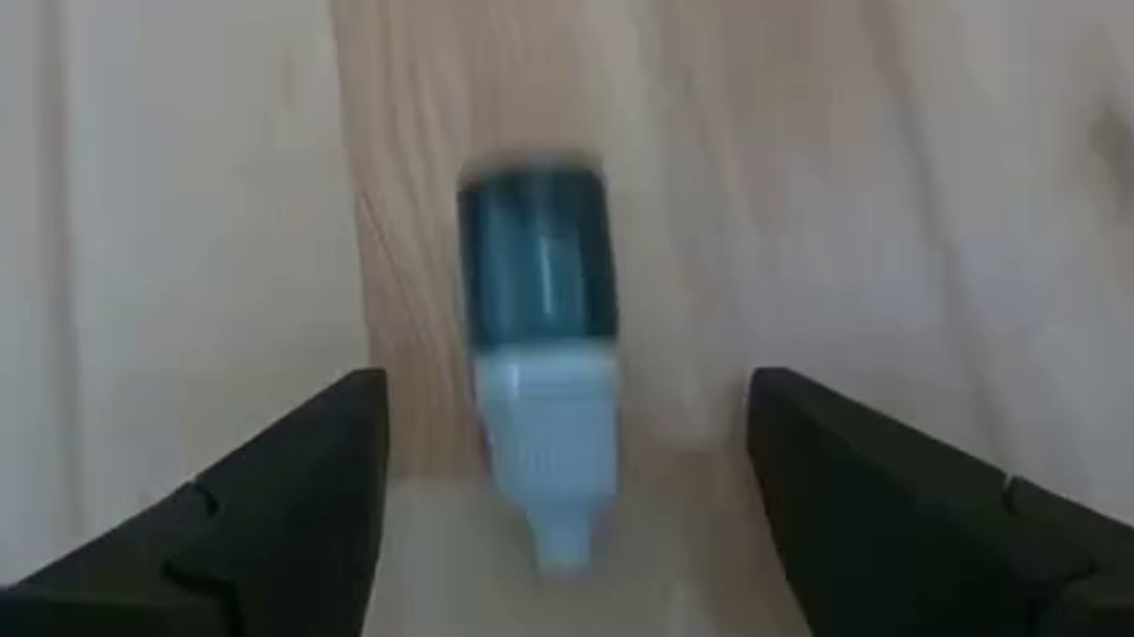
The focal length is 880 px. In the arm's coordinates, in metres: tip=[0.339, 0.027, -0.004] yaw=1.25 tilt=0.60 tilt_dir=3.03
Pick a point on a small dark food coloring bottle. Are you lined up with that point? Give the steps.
Small dark food coloring bottle: pixel (538, 273)
Spot straight below the gripper: (571, 400)
Error right in the picture ≈ -0.003 m
Error up in the picture ≈ 0.015 m
Picture right, in the arm's axes = (cos(yaw), sin(yaw)) = (cos(1.25), sin(1.25)) = (0.315, 0.949)
Picture up, in the arm's axes = (-sin(yaw), cos(yaw)) = (-0.949, 0.315)
Move = error right * picture right + error up * picture up = -0.003 * (0.315, 0.949) + 0.015 * (-0.949, 0.315) = (-0.015, 0.002) m
New position = tip + move = (0.339, 0.027) + (-0.015, 0.002) = (0.324, 0.029) m
Length of the move = sqrt((-0.015)^2 + 0.002^2) = 0.015 m
Lined up (within 0.02 m)? 0.015 < 0.02, so yes
